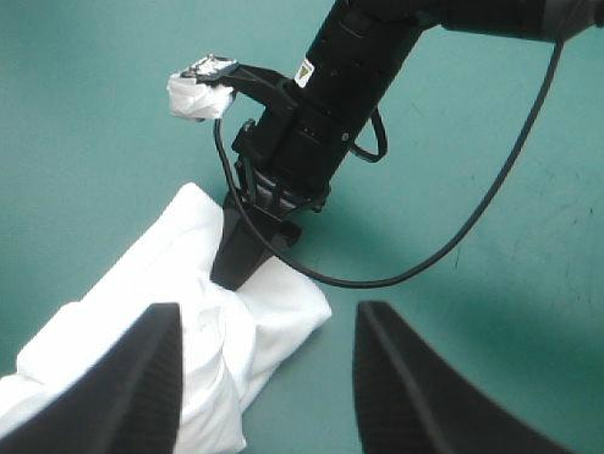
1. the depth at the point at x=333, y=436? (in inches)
~16.8 inches
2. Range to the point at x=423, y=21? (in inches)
~12.7 inches
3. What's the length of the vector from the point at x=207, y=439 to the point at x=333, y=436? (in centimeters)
~9.4 centimeters
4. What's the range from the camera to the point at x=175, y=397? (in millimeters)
~110 millimeters
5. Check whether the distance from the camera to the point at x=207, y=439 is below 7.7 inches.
No
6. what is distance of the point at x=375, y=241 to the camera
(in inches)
~19.1 inches
